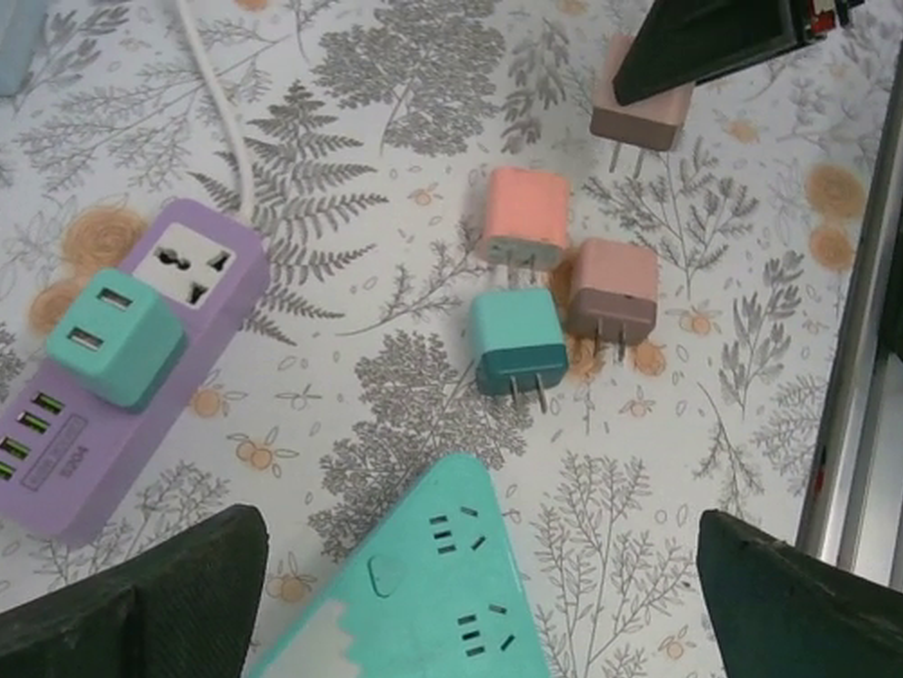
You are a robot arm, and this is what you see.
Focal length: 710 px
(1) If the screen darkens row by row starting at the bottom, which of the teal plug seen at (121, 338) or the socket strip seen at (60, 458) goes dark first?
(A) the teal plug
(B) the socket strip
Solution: (B)
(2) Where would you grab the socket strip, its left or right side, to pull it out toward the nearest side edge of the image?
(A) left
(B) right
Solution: (A)
